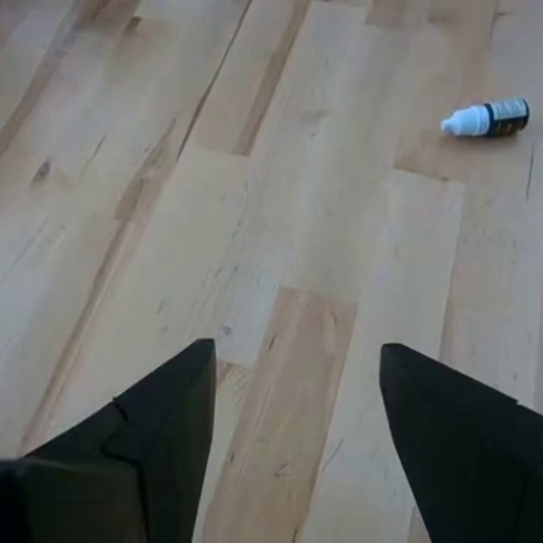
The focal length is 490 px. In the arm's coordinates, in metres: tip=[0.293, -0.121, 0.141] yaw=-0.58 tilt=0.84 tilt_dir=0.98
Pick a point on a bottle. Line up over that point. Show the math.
Bottle: pixel (493, 119)
Where the gripper would land: (275, 454)
Error right in the picture ≈ 0.130 m
Error up in the picture ≈ 0.181 m
Picture right, in the arm's axes = (cos(yaw), sin(yaw)) = (cos(-0.58), sin(-0.58)) = (0.836, -0.548)
Picture up, in the arm's axes = (-sin(yaw), cos(yaw)) = (0.548, 0.836)
Move = error right * picture right + error up * picture up = 0.130 * (0.836, -0.548) + 0.181 * (0.548, 0.836) = (0.208, 0.080) m
New position = tip + move = (0.293, -0.121) + (0.208, 0.080) = (0.501, -0.041) m
Distance to move = sqrt(0.208^2 + 0.080^2) = 0.223 m
Already lined up (within 0.02 m)? 0.223 >= 0.02, so no
